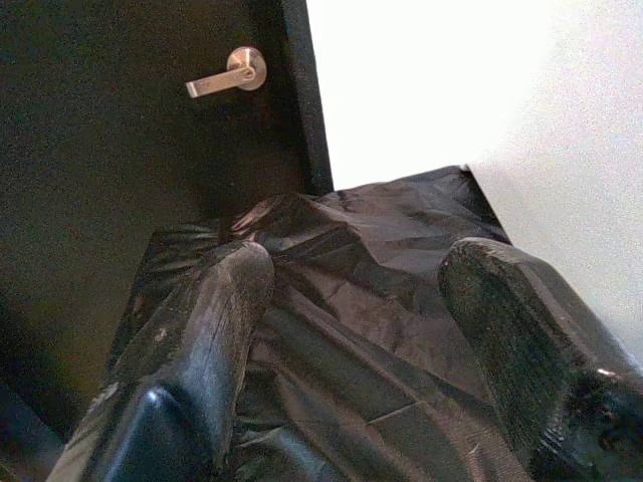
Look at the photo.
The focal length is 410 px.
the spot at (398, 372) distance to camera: 0.309 m
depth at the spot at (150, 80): 0.627 m
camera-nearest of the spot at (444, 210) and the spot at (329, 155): the spot at (444, 210)
